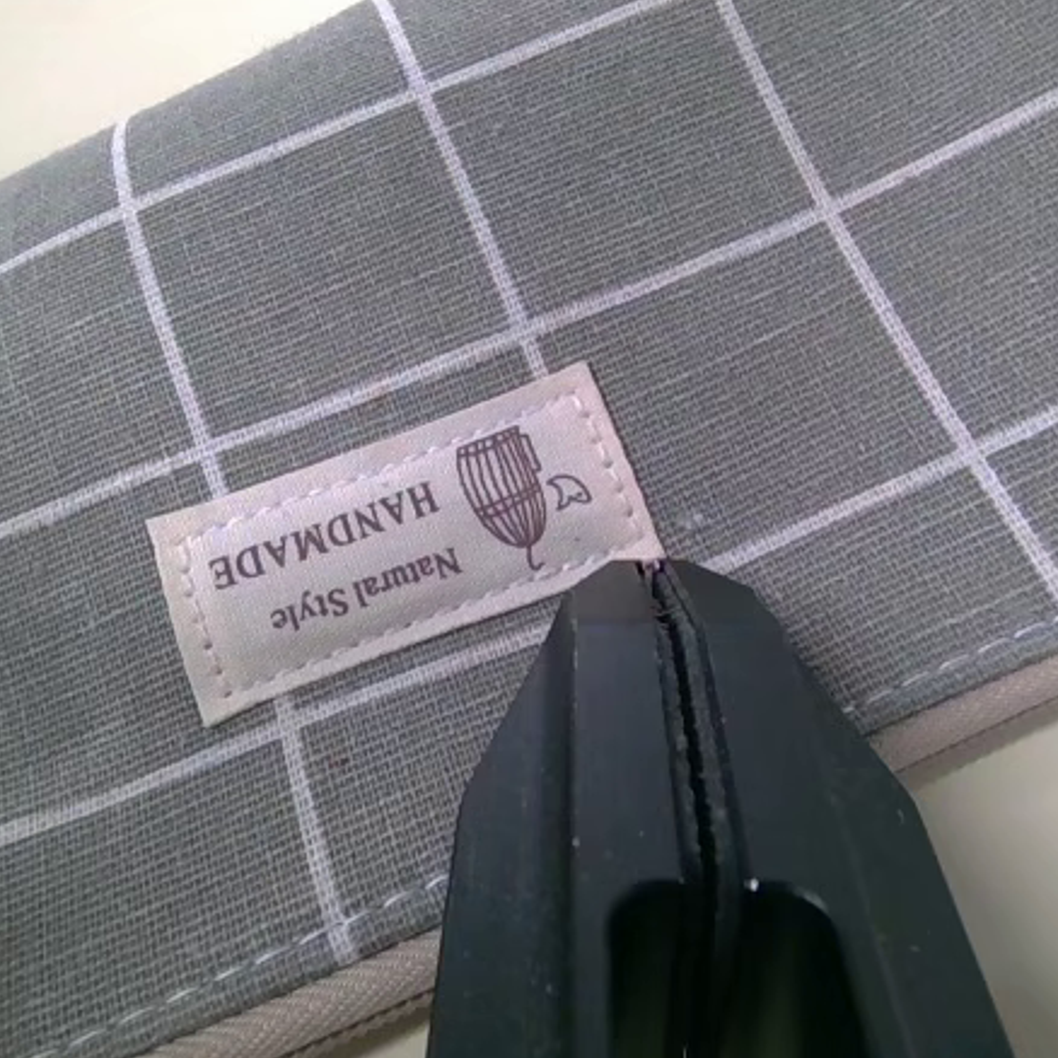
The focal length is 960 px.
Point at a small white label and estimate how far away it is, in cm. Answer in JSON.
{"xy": [455, 522], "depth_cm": 10.7}
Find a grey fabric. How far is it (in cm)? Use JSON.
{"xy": [933, 271], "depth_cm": 10.6}
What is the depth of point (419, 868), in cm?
9.4
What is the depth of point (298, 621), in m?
0.10
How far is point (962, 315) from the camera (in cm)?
10.4
